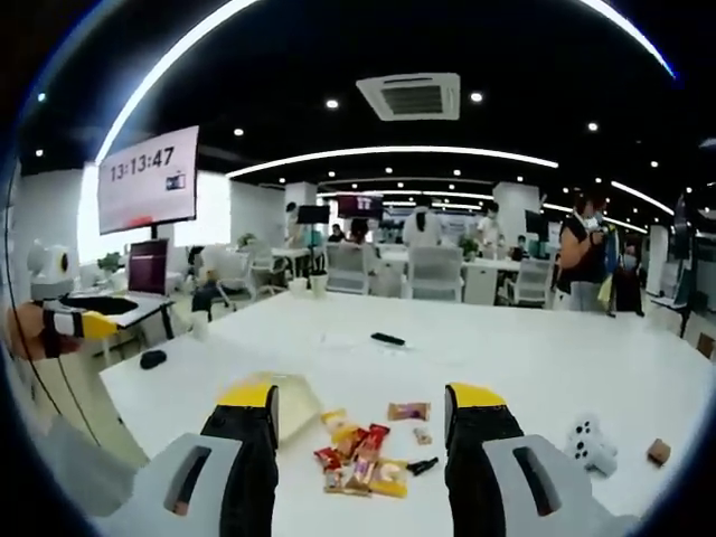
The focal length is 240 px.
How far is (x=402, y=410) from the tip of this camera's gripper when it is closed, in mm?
345

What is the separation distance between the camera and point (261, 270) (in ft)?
12.148

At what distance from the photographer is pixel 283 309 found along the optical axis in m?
1.026

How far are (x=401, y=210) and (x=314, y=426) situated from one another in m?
5.343

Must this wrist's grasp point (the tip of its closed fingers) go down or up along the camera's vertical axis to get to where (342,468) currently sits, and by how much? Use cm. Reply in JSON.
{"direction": "down", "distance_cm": 23.7}

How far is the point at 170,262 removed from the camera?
3545mm

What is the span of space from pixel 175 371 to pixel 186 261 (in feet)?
15.338

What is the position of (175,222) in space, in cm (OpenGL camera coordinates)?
(-67.1, 20.1, -64.3)

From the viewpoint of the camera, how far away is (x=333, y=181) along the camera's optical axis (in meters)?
5.653

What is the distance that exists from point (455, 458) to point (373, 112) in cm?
354.7

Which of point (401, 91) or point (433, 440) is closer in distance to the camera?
point (433, 440)

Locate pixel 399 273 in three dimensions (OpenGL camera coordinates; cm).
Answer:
(46.7, 5.1, -286.3)

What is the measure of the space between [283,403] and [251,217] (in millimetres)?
5927

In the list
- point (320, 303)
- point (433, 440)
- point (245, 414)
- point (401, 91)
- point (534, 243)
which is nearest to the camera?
point (245, 414)

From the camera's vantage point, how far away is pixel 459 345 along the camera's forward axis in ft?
2.273

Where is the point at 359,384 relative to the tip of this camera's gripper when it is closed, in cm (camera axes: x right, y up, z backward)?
(-1.6, -19.2, -38.4)

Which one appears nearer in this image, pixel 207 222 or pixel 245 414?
pixel 245 414

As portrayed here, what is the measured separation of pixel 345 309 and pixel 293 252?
3.176 m

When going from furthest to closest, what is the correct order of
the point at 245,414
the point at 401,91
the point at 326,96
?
the point at 326,96, the point at 401,91, the point at 245,414

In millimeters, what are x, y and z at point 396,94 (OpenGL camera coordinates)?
(342, 1792, -1792)

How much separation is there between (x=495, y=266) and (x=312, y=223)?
3.024 metres

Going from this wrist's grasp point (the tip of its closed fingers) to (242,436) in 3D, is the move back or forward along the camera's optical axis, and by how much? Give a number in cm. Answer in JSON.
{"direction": "back", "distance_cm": 6.5}

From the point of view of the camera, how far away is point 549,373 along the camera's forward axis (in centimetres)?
46.2

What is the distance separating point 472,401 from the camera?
83mm

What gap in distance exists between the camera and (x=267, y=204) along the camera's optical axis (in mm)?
5893

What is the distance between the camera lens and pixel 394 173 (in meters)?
5.262

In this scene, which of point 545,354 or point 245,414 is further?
point 545,354
